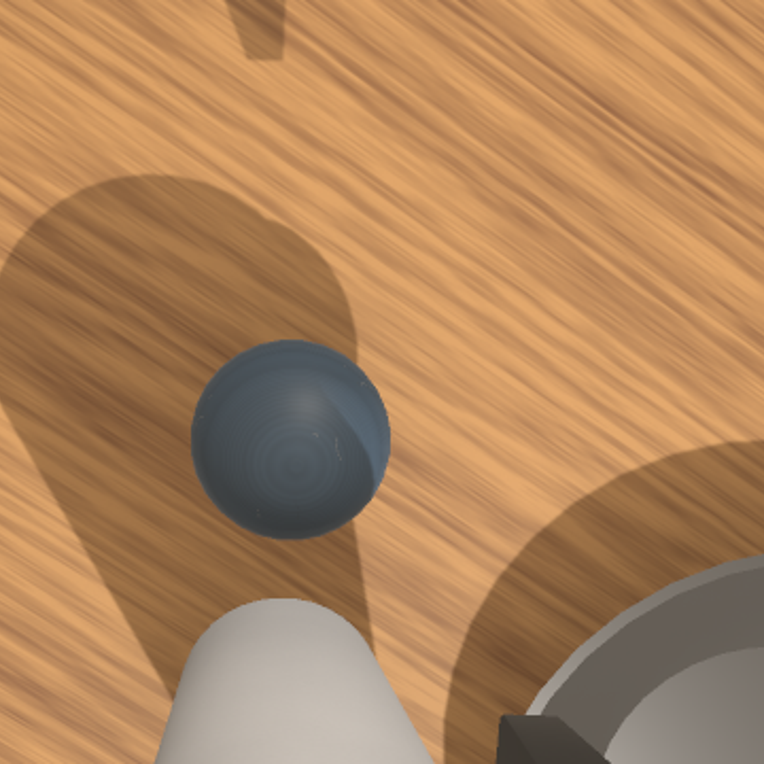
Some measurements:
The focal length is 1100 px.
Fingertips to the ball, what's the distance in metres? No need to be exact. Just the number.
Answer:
0.08
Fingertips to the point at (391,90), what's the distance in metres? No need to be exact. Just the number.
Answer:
0.15
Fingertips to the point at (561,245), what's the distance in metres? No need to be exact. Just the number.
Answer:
0.15
